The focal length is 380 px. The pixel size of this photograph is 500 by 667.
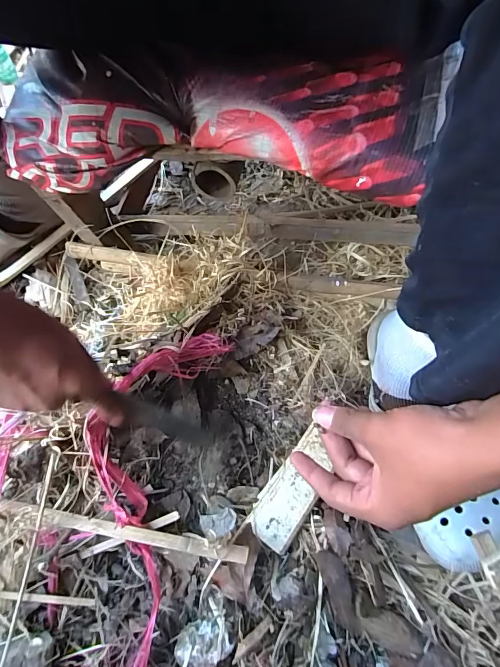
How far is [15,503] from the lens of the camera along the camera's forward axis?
40.3 cm

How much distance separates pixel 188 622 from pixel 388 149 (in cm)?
45.7

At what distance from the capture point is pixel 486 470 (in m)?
0.22

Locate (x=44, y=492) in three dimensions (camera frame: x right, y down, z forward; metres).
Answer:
(-0.208, 0.160, 0.383)

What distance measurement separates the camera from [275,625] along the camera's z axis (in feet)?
1.16

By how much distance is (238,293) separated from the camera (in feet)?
1.61

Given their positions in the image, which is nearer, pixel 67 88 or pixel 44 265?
pixel 67 88

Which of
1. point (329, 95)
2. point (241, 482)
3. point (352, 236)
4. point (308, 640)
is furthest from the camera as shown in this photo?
point (352, 236)

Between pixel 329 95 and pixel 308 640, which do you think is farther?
pixel 308 640

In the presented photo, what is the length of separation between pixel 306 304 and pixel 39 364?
1.063ft

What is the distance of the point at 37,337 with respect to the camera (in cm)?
29.4

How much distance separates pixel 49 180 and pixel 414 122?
335 mm

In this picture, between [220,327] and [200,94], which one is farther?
[220,327]

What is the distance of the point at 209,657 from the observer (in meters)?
0.34

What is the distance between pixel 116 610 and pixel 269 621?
0.15 metres

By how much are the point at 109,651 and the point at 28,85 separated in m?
0.54

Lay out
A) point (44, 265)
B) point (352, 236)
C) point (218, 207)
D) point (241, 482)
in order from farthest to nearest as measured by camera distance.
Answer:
1. point (218, 207)
2. point (44, 265)
3. point (352, 236)
4. point (241, 482)

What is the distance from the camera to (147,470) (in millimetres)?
428

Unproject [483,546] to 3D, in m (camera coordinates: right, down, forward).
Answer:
(0.173, 0.158, 0.289)

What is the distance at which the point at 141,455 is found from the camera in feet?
1.40

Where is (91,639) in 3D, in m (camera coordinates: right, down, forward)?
(-0.151, 0.290, 0.361)

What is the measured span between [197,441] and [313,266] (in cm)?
28.1

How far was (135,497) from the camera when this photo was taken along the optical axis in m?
0.40
